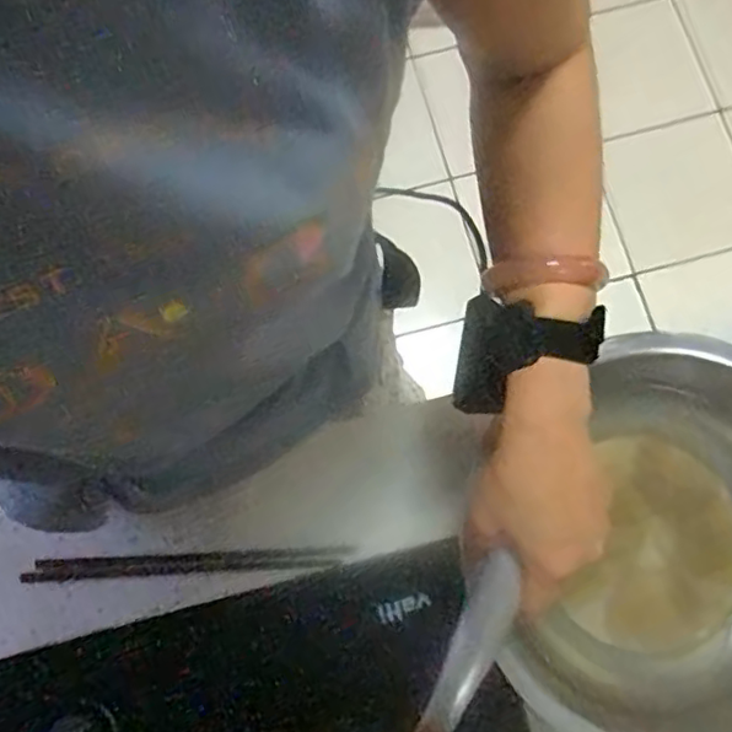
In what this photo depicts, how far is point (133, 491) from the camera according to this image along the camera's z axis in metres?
0.42

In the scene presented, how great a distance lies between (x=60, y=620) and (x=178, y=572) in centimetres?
9.3

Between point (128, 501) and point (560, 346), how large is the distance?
0.27m

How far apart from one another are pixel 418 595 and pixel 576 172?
0.33 meters

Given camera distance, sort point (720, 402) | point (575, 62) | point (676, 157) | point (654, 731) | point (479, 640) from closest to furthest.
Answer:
point (575, 62)
point (479, 640)
point (654, 731)
point (720, 402)
point (676, 157)

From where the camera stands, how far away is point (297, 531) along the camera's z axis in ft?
1.79

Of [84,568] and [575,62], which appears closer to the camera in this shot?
[575,62]

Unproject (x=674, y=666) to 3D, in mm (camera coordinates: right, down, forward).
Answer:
(221, 214, 501)

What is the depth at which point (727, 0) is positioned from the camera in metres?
1.65

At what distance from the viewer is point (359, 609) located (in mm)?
525

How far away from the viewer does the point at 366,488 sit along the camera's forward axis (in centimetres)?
55.2

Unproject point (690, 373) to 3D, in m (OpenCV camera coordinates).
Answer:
(0.241, 0.006, 0.518)

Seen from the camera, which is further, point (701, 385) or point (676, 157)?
point (676, 157)

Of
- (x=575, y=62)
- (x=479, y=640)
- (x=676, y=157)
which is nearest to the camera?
(x=575, y=62)

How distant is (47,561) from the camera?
536 millimetres

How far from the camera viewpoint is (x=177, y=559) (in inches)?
21.28

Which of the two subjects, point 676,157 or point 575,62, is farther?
point 676,157

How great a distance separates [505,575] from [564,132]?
24.8 centimetres

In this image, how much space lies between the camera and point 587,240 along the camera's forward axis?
1.234 feet

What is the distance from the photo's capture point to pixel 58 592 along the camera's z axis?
1.741 ft

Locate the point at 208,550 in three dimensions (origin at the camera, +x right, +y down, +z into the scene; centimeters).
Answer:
(-12.2, 14.3, 54.2)

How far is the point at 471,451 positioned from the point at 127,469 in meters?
0.26

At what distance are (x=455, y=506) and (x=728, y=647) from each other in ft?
0.70
